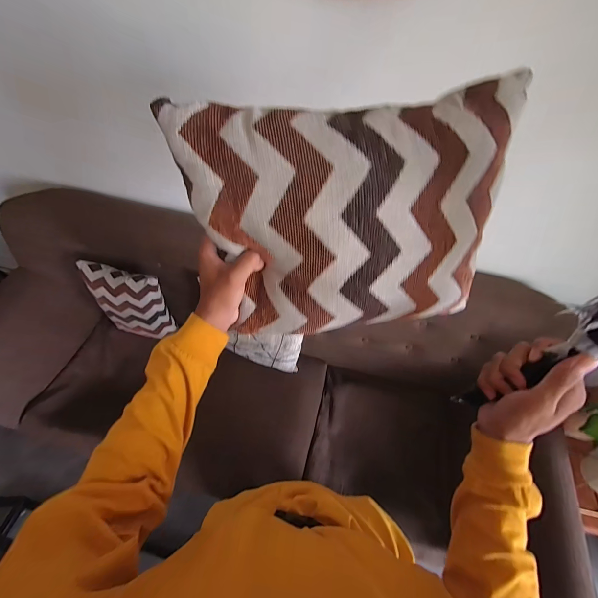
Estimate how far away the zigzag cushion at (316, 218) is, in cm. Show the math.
Endpoints: (151, 114), (531, 83)
Real size ≈ 43.0 cm
Apparent size = √((531 − 151)² + (114 − 83)²) = 381 px
Focal length ≈ 300 px
Distance = focal length × real size ÷ apparent size = 300 × 43.0 ÷ 381 = 33.9 cm
